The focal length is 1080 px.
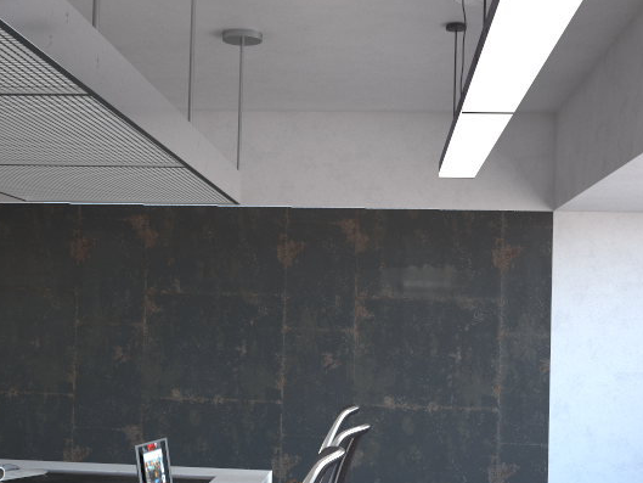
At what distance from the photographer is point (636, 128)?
239 inches

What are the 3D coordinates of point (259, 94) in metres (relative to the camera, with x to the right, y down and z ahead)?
(-0.49, -1.15, 8.51)

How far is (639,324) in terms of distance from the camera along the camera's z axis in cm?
889

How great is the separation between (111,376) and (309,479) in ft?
19.4

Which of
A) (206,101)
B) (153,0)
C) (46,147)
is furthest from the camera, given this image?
(206,101)

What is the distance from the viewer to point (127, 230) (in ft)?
30.2

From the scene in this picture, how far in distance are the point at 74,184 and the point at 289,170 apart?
3413 mm

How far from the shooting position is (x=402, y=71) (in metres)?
7.64

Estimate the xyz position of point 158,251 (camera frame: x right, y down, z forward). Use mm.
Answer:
(-1395, 84, 9183)

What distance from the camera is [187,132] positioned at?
192 inches

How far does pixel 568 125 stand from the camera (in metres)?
8.39

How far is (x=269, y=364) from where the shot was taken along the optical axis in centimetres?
906

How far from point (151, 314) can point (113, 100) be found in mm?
5734

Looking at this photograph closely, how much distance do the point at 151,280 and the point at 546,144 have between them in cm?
350

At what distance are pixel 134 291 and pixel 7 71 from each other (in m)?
6.12

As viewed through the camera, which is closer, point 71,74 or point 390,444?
point 71,74

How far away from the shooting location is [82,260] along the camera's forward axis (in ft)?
30.2

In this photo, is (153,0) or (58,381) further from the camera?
(58,381)

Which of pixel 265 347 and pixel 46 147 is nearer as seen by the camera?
pixel 46 147

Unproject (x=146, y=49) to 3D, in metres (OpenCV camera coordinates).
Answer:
(-1.16, -1.27, 7.14)

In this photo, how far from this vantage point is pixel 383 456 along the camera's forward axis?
8940mm

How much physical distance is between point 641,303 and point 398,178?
223 cm

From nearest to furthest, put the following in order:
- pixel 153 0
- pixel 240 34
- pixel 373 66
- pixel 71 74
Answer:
pixel 71 74 → pixel 153 0 → pixel 240 34 → pixel 373 66
